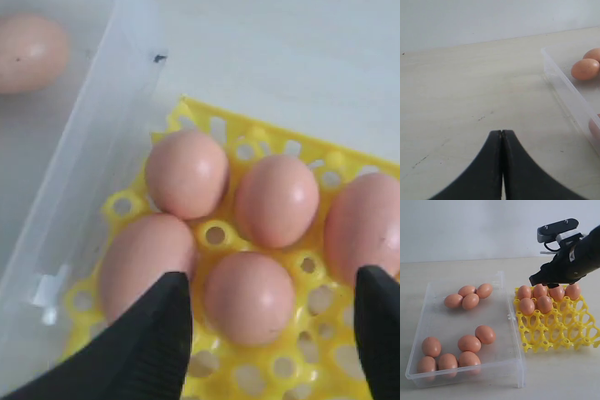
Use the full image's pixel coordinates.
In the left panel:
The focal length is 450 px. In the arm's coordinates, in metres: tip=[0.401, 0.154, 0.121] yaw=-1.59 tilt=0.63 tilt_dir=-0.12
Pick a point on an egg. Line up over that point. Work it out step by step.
Egg: at (247, 297)
Where the gripper would land: (252, 302)
Offset right in the image: about -0.003 m
Offset up in the image: about 0.002 m
Image right, in the arm's axes = (cos(yaw), sin(yaw)) = (cos(-1.59), sin(-1.59)) = (-0.019, -1.000)
Image up, in the arm's axes = (-sin(yaw), cos(yaw)) = (1.000, -0.019)
Move = offset right * image right + offset up * image up = -0.003 * (-0.019, -1.000) + 0.002 * (1.000, -0.019) = (0.002, 0.003) m
Target = tip + move = (0.401, 0.154) + (0.002, 0.003) = (0.403, 0.157) m
Distance to move = sqrt(0.002^2 + 0.003^2) = 0.004 m
Lined up before the move (within 0.02 m)? 0.004 < 0.02, so yes
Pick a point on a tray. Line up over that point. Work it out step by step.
Tray: at (191, 113)
Where the gripper would land: (252, 302)
Offset right in the image: about -0.035 m
Offset up in the image: about 0.105 m
Image right, in the arm's axes = (cos(yaw), sin(yaw)) = (cos(-1.59), sin(-1.59)) = (-0.019, -1.000)
Image up, in the arm's axes = (-sin(yaw), cos(yaw)) = (1.000, -0.019)
Move = offset right * image right + offset up * image up = -0.035 * (-0.019, -1.000) + 0.105 * (1.000, -0.019) = (0.106, 0.033) m
Target = tip + move = (0.401, 0.154) + (0.106, 0.033) = (0.507, 0.187) m
Distance to move = sqrt(0.106^2 + 0.033^2) = 0.111 m
Lined up before the move (within 0.02 m)? 0.111 >= 0.02, so no
